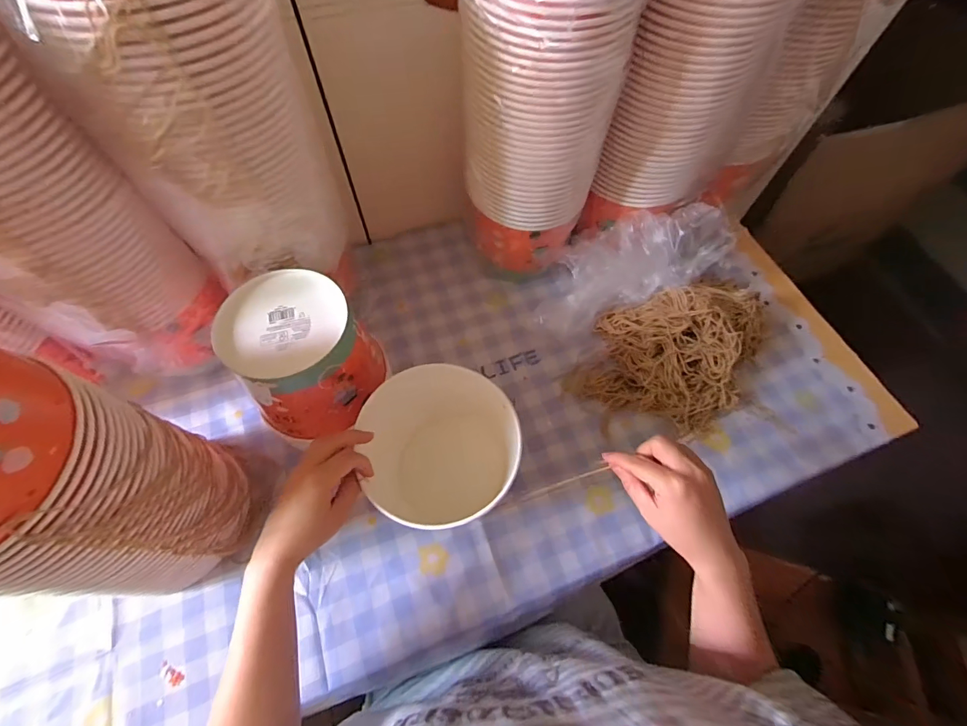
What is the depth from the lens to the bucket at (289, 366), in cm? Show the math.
Opposite edges: (248, 281), (354, 424)
Physical size across the view ≈ 19.9 cm
Size in pixels = √((354 − 248)² + (424 − 281)²) = 178 px
Focal length ≈ 420 px
Depth = focal length × physical size / size in pixels = 420 × 19.9 / 178 = 47.0 cm
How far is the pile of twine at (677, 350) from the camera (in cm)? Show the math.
Opposite edges: (564, 380), (740, 380)
Physical size across the view ≈ 24.4 cm
Size in pixels = 740 − 564 = 176 px
Depth = focal length × physical size / size in pixels = 420 × 24.4 / 176 = 58.2 cm
